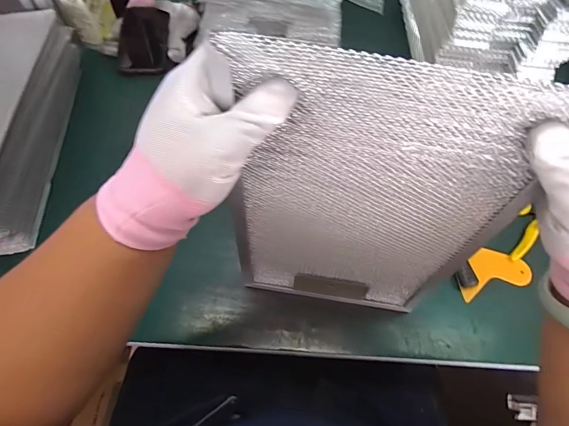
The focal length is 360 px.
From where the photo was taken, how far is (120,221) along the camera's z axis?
21.6 centimetres

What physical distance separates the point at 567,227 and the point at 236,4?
54.8 cm

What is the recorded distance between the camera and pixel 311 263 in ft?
1.32

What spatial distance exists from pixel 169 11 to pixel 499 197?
2.193ft

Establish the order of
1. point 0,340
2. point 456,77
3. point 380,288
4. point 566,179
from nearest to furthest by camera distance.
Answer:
point 566,179 → point 456,77 → point 0,340 → point 380,288

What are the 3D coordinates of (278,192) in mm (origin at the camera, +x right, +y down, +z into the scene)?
(-4, -17, 285)

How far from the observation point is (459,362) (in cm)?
42.1

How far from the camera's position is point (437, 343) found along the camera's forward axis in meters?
0.43

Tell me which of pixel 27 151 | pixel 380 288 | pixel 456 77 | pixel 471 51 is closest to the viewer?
pixel 456 77

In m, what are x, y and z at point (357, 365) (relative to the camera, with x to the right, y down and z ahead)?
(0.099, 0.203, 0.496)

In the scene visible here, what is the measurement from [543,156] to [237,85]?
16.6cm

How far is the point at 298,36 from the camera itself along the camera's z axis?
0.56 metres

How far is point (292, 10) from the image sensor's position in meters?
0.54

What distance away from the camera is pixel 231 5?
554 millimetres

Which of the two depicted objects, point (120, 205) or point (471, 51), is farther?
point (471, 51)

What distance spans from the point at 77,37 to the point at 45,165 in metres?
0.28

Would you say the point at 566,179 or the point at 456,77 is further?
the point at 456,77

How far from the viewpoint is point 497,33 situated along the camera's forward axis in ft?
1.78

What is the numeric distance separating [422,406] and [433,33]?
0.57 m

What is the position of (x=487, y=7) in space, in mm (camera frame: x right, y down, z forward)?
(288, -291, 478)

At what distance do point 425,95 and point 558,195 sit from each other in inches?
3.58

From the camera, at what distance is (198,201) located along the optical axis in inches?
8.37

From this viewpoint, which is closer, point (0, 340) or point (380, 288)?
point (0, 340)
